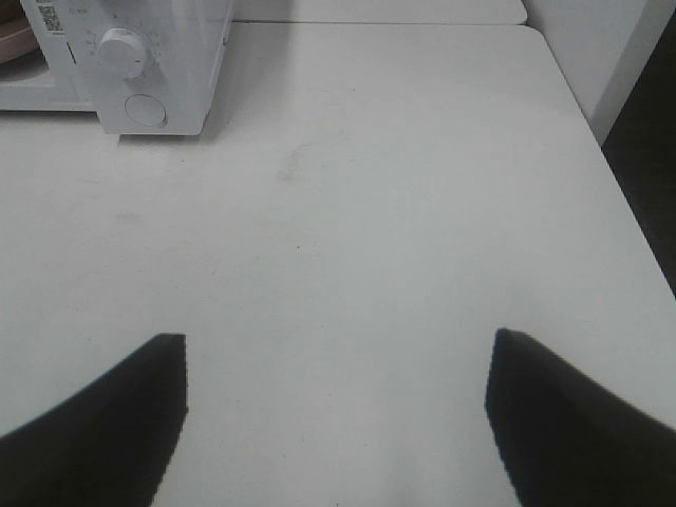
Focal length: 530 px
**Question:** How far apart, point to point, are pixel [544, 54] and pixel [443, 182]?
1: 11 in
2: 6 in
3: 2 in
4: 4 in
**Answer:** 1

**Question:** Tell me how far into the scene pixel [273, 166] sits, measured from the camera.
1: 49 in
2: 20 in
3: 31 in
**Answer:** 2

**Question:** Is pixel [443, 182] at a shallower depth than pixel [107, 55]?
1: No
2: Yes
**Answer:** 1

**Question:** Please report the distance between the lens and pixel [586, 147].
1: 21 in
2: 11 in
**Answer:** 1

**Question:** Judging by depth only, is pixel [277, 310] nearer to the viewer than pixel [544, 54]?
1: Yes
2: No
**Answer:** 1

